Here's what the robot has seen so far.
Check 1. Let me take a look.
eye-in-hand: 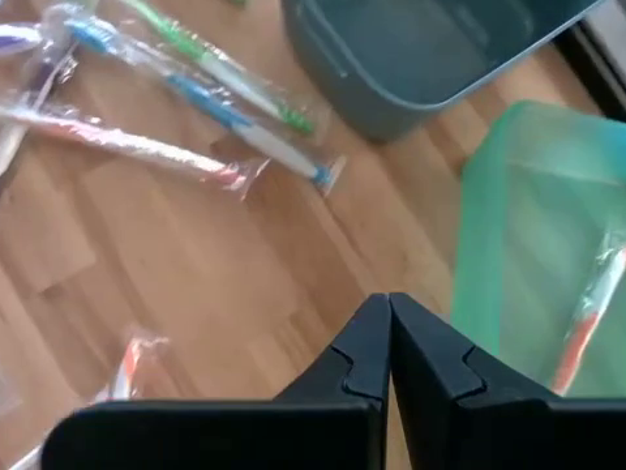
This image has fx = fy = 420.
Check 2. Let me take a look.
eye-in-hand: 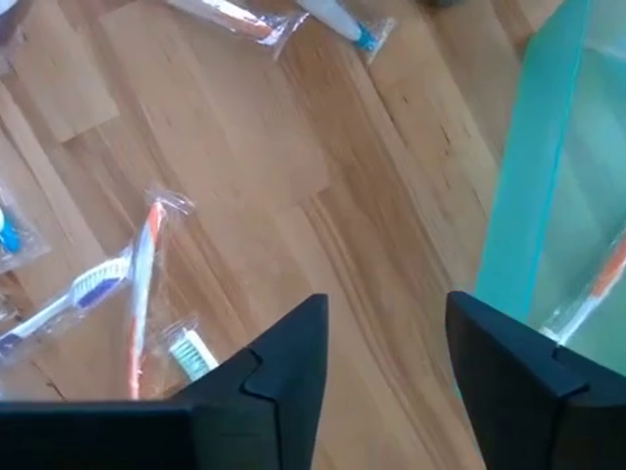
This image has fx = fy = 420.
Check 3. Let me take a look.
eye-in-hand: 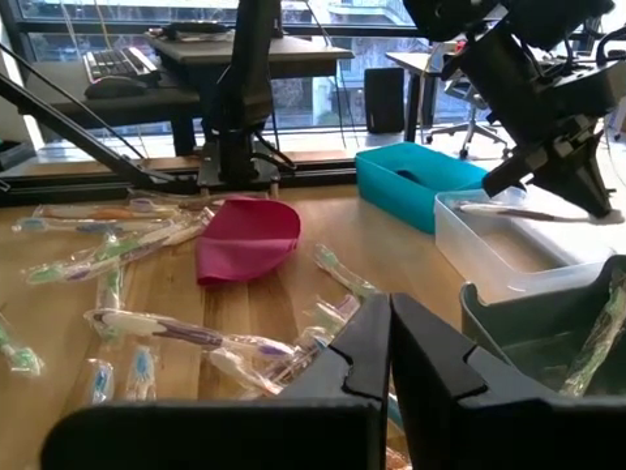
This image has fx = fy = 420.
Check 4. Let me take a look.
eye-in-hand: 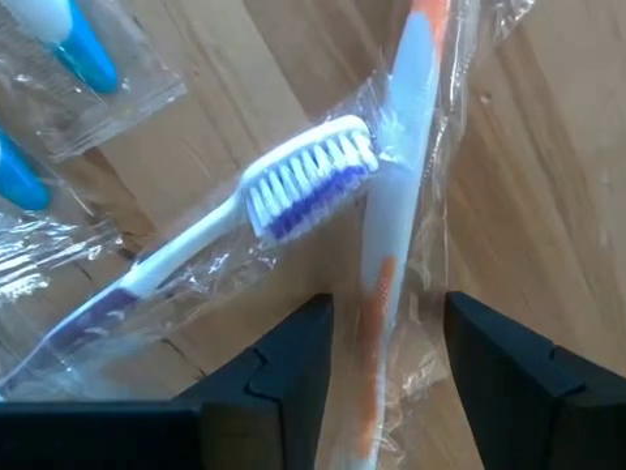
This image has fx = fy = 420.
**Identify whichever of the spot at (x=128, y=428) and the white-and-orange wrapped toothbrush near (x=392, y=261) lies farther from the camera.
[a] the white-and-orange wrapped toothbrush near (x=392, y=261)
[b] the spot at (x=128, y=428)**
a

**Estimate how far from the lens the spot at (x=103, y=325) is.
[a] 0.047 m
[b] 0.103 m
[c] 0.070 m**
b

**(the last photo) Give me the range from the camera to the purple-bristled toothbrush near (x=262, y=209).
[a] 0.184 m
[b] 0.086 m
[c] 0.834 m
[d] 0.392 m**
b

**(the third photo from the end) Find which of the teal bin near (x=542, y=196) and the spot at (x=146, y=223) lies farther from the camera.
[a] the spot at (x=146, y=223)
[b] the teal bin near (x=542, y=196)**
a

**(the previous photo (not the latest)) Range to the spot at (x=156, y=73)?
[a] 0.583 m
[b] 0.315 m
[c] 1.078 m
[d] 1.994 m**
c

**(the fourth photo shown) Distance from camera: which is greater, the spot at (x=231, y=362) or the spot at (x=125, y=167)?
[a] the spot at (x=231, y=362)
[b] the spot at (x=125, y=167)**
b

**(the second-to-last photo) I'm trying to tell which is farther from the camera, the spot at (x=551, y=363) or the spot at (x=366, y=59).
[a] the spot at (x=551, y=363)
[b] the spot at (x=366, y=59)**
b

